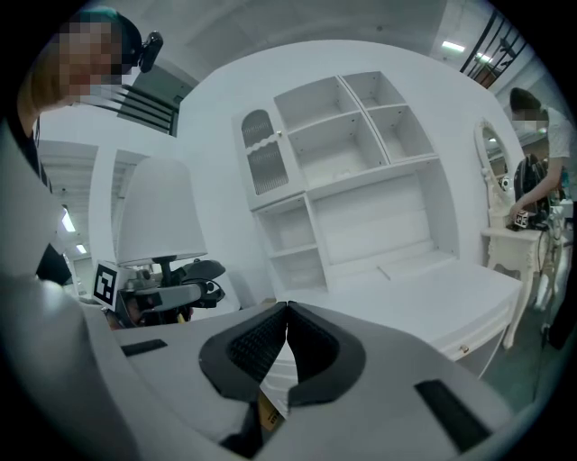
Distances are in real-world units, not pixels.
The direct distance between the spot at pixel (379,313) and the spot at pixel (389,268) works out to 359 millimeters.
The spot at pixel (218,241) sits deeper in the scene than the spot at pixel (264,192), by 471 millimeters.
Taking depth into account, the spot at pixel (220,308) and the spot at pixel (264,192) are 739 millimeters apart.
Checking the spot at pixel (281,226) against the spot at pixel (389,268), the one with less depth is the spot at pixel (389,268).
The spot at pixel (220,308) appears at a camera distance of 727 millimeters.
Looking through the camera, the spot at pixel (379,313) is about 383 millimeters away.
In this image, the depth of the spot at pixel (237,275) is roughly 1076 millimeters.
